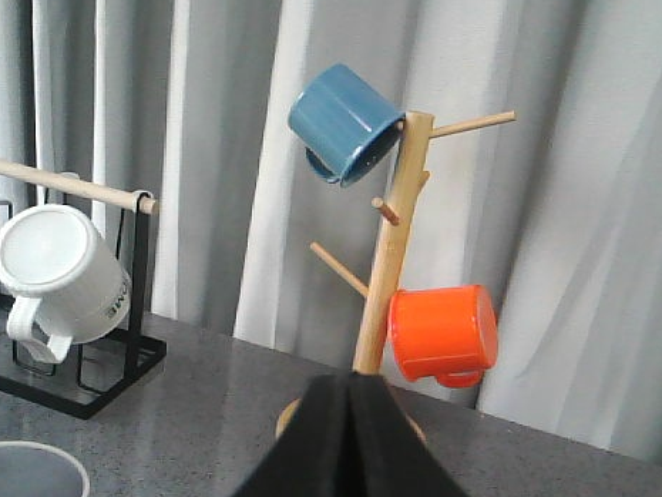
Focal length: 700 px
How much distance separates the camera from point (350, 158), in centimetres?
51.8

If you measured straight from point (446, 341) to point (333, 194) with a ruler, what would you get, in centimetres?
24.0

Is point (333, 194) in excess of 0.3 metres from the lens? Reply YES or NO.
YES

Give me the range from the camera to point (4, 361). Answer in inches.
25.1

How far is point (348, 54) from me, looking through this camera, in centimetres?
66.5

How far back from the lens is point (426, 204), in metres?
0.657

